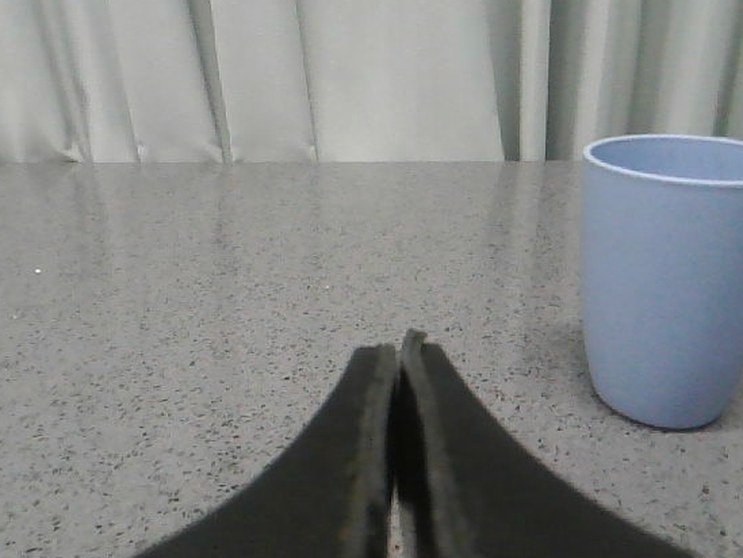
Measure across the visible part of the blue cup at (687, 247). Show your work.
Actual span ≈ 12.2 cm
Edge pixels: (668, 428), (699, 136)
Span in the image = sqrt((699 - 668)^2 + (428 - 136)^2) = 294 px
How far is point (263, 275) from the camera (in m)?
0.412
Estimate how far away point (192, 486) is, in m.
0.236
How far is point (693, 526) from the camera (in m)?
0.219
